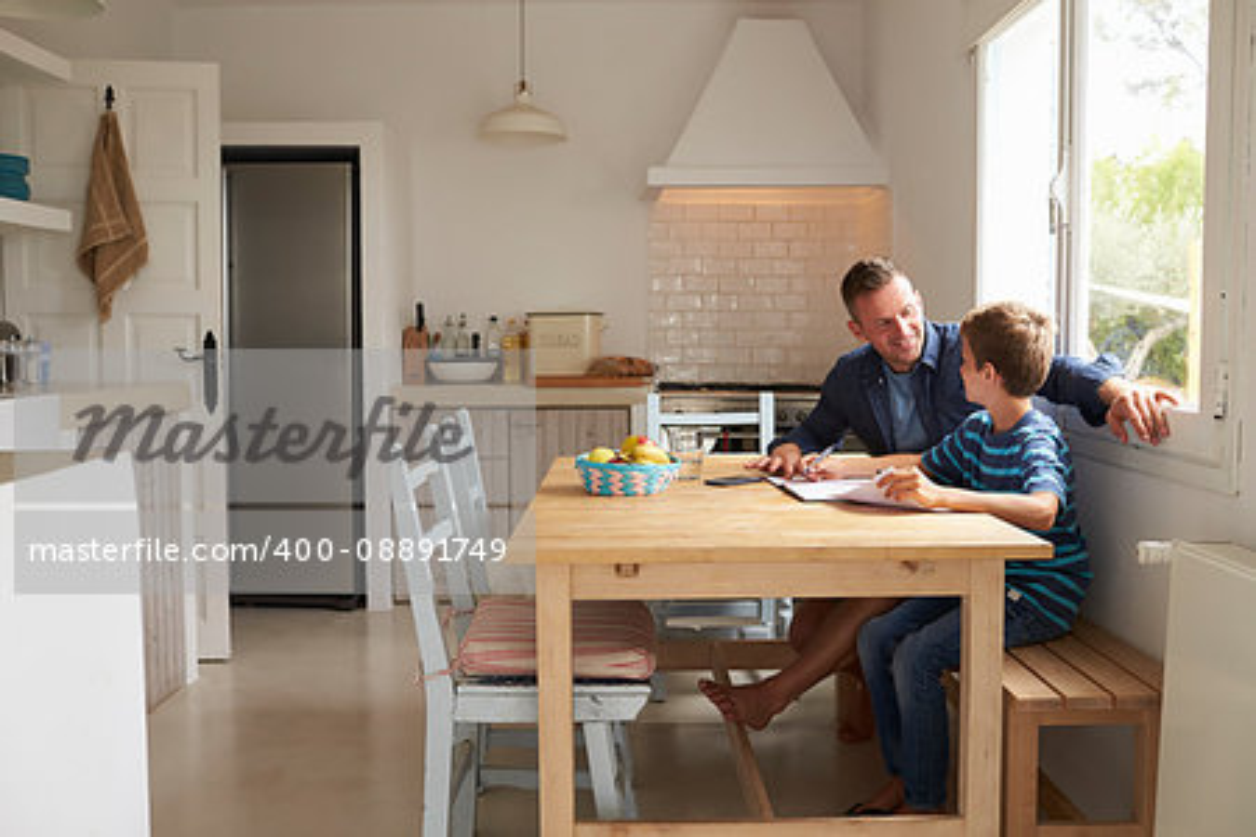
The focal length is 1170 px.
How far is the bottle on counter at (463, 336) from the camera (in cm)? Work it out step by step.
Opposite edges: (462, 312), (462, 356)
True size ≈ 20.2 cm
Size in the image = 356 - 312 = 44 px
Depth = focal length × true size / size in the image = 1170 × 20.2 / 44 = 537.1 cm
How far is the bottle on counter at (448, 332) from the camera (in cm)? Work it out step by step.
Opposite edges: (453, 315), (446, 354)
True size ≈ 18.2 cm
Size in the image = √((453 - 446)² + (354 - 315)²) = 40 px
Depth = focal length × true size / size in the image = 1170 × 18.2 / 40 = 532.4 cm
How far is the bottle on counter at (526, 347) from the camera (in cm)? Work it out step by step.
Opposite edges: (525, 315), (527, 381)
True size ≈ 30.0 cm
Size in the image = √((527 - 525)² + (381 - 315)²) = 66 px
Depth = focal length × true size / size in the image = 1170 × 30.0 / 66 = 531.8 cm
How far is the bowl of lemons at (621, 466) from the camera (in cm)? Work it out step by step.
Opposite edges: (574, 465), (679, 465)
True size ≈ 23.3 cm
Size in the image = 679 - 574 = 105 px
Depth = focal length × true size / size in the image = 1170 × 23.3 / 105 = 259.6 cm
